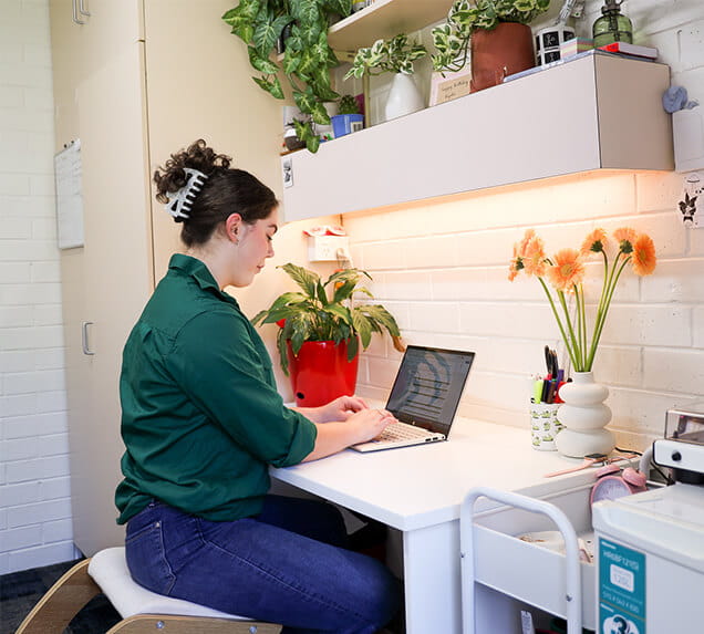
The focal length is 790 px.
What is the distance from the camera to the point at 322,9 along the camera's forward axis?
2.33m

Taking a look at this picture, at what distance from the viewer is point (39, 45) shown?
10.8 feet

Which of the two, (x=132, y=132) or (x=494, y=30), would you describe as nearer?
(x=494, y=30)

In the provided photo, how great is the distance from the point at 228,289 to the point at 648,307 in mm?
1309

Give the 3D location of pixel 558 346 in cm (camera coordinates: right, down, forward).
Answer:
(52, 8, 198)

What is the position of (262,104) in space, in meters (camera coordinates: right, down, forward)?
(-0.30, -0.70, 2.61)

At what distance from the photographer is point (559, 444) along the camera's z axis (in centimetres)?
175

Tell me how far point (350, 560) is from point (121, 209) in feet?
4.86

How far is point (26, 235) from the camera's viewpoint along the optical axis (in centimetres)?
329

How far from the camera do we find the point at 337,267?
9.09ft

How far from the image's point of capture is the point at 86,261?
2.95 metres

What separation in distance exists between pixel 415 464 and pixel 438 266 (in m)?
0.79

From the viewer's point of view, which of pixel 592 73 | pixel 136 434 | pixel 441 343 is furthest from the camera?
pixel 441 343

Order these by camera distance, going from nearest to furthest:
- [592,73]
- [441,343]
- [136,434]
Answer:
[592,73], [136,434], [441,343]

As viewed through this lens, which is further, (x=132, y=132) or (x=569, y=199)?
(x=132, y=132)

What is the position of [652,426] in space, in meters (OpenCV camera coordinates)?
(0.67, 0.24, 1.75)

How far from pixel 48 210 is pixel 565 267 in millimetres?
2391

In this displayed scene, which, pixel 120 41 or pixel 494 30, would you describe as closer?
pixel 494 30

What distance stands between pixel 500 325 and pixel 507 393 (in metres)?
0.18

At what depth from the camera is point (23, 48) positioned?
3264mm

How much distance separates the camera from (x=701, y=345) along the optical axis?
5.36 ft

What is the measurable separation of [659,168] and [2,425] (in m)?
2.76

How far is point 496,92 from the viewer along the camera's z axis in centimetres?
171
